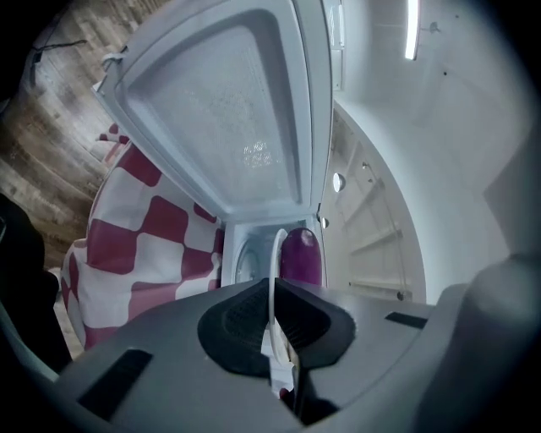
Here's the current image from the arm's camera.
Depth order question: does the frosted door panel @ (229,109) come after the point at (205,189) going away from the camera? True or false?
false
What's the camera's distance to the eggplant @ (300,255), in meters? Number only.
0.130
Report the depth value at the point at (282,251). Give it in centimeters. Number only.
13.6
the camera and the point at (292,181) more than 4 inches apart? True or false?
true
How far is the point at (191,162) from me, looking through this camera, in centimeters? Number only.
15.6
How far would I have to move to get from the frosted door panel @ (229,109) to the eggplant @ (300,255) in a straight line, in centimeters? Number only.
16.6
